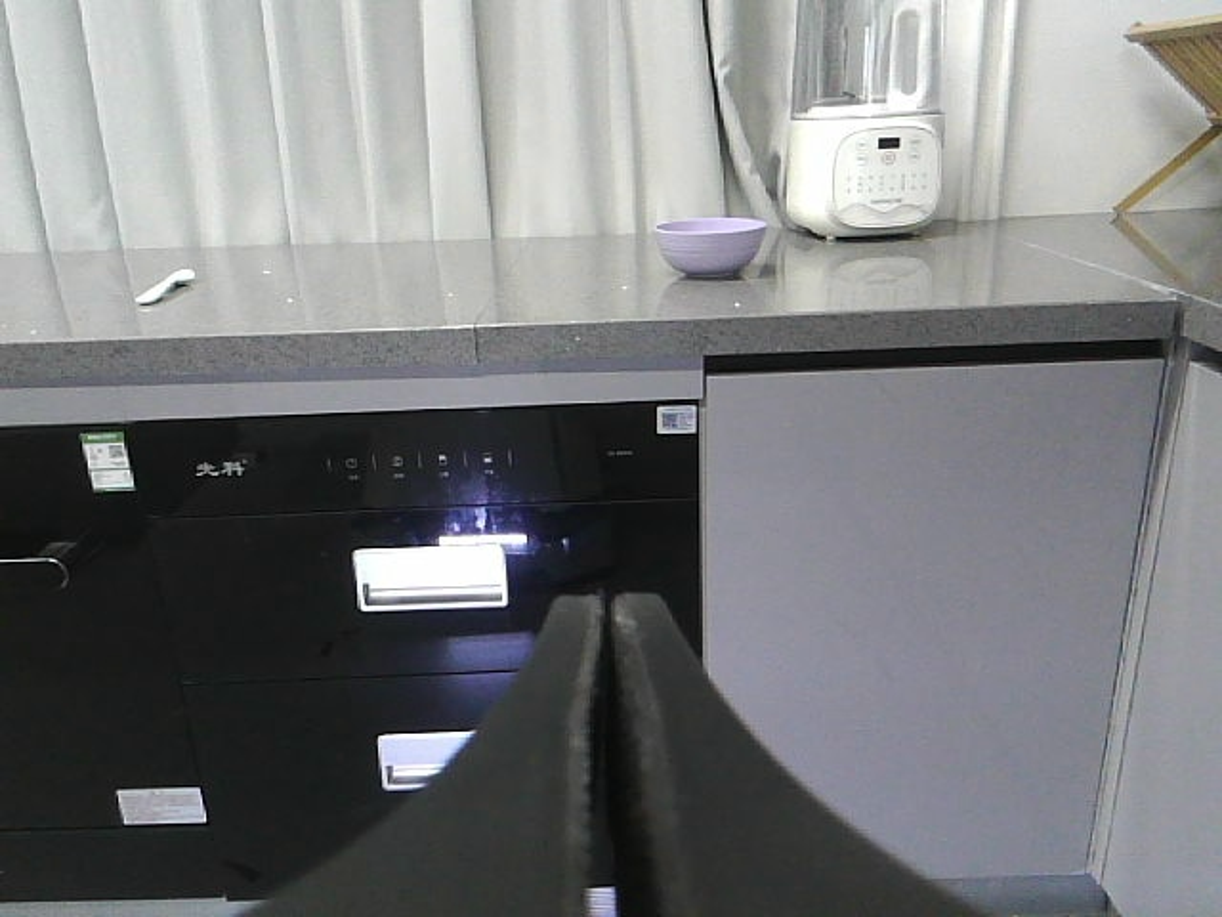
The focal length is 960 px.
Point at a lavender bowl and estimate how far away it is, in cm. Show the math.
Pixel: (711, 247)
Edges: (659, 247), (758, 247)
Span in pixels = 758 - 659 = 99 px
Actual span ≈ 11.5 cm
Depth = focal length × actual span / span in pixels = 960 × 11.5 / 99 = 111.5 cm
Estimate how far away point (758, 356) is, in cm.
96.5
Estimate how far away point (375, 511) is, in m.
1.02
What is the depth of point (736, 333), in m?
0.94
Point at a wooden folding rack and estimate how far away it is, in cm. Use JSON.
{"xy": [1186, 46], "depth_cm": 131.0}
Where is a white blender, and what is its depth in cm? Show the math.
Pixel: (863, 167)
Edges: (791, 119), (942, 119)
Span in pixels = 942 - 791 = 151 px
Actual span ≈ 20.6 cm
Depth = focal length × actual span / span in pixels = 960 × 20.6 / 151 = 131.0 cm
